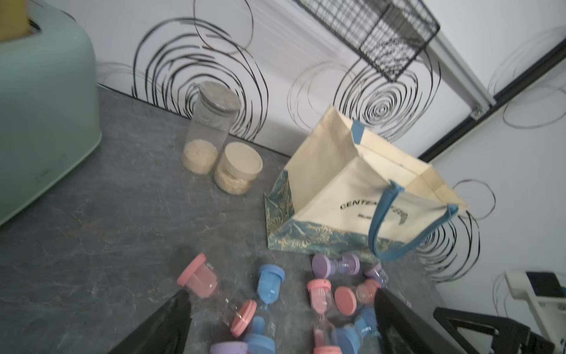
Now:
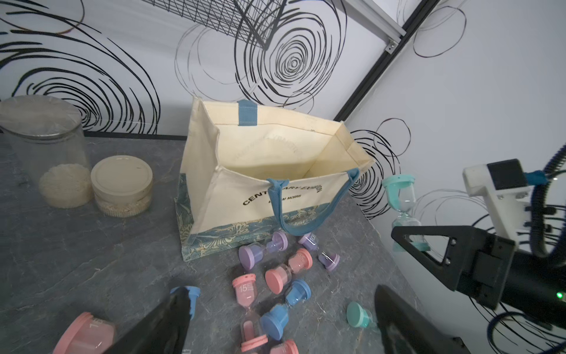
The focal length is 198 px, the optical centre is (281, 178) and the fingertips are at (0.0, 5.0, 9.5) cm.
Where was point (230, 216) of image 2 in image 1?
[325, 216]
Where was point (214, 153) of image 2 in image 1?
[343, 149]
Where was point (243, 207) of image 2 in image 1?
[338, 210]
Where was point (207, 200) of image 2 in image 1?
[331, 185]
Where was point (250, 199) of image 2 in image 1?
[347, 204]
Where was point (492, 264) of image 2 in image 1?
out of view
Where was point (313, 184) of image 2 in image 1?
[407, 209]
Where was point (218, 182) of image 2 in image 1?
[347, 170]
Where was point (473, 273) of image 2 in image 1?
out of view
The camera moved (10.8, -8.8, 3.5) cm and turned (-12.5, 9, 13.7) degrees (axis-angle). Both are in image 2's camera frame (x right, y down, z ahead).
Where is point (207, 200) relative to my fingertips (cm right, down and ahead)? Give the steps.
Match in image 1: (331, 185)
Lens distortion: small
With the camera's turn undone = (331, 185) rotated by (12.5, -9, -13.7) degrees = (295, 134)
Parallax in x = 295 − 207 = 88 px
Pixels from centre = 295 − 281 = 14 px
Depth = (focal length × move right − pixels from centre × move ahead) / parallax = (198 × 10.8 − 14 × 3.5) / 88 = (2138.4 − 49) / 88 = 2089.4 / 88 = 23.7 cm
Right of the camera ≈ -8.9 cm
Down from the camera ≈ 2.4 cm
Offset = (right, down, depth) − fingertips = (-8.9, 2.4, 23.7) − (0.0, 5.0, 9.5) = (-8.9, -2.6, 14.2) cm
Between the fingers? no
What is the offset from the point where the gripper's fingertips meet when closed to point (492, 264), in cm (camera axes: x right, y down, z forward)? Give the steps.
Match in image 1: out of view, so can't triangulate
Depth by eye ≈ 19.0 cm
Right of the camera ≈ 20.4 cm
Down from the camera ≈ 7.8 cm
Offset = (right, down, depth) − fingertips = (20.4, 7.8, 19.0) − (0.0, 5.0, 9.5) = (20.4, 2.8, 9.5) cm
Between the fingers? no
